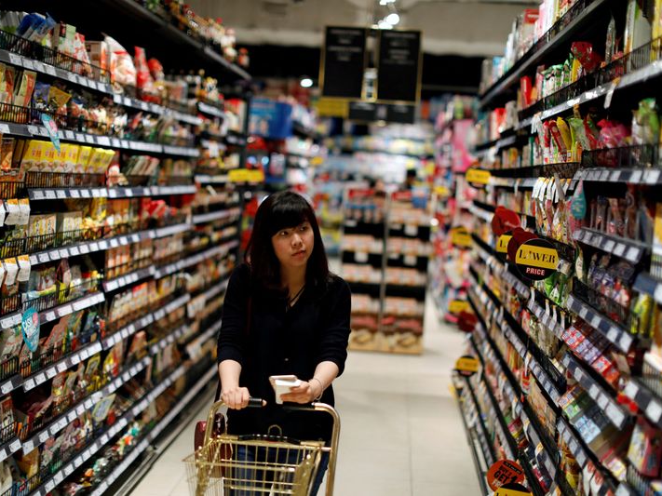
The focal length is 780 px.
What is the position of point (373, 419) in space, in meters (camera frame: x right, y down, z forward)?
(0.36, 1.42, 6.50)

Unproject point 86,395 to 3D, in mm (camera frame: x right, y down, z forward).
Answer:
(-1314, 789, 4195)

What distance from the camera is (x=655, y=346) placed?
226cm

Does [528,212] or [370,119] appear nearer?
[528,212]

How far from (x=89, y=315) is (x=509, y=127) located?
2.94 m

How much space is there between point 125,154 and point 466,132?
23.7 ft

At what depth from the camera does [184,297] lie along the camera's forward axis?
19.7 ft

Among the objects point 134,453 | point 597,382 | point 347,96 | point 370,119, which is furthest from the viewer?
point 370,119

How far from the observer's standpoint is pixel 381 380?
7.97 meters

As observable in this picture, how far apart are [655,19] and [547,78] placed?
1.68 meters

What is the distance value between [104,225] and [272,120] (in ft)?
26.2

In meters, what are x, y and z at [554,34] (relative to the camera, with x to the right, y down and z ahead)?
(1.11, -1.06, 3.88)

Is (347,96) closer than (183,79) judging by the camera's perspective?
No

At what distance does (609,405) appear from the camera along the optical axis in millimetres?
2491

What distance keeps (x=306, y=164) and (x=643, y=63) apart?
50.3ft

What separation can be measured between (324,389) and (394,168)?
677 inches

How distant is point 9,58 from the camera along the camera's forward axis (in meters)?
3.08

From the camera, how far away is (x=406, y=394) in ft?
24.3

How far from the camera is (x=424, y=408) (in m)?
6.95

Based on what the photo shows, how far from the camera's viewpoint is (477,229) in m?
7.17

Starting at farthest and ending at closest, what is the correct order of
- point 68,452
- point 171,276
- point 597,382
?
point 171,276 > point 68,452 > point 597,382

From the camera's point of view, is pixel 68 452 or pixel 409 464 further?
pixel 409 464

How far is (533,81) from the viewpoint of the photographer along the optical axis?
4879mm
